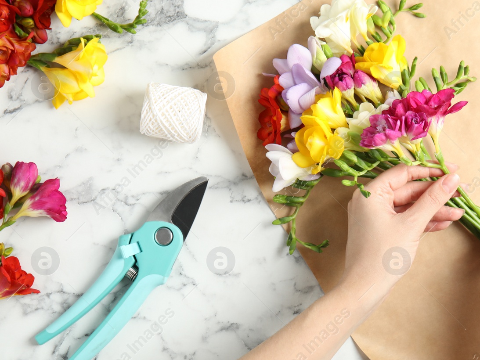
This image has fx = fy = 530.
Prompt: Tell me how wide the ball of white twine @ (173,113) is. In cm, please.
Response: 5.5 centimeters

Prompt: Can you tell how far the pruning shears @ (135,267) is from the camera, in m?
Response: 0.490 meters

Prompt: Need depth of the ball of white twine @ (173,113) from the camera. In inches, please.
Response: 18.1 inches

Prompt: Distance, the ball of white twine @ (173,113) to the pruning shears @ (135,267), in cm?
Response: 14.9 centimeters

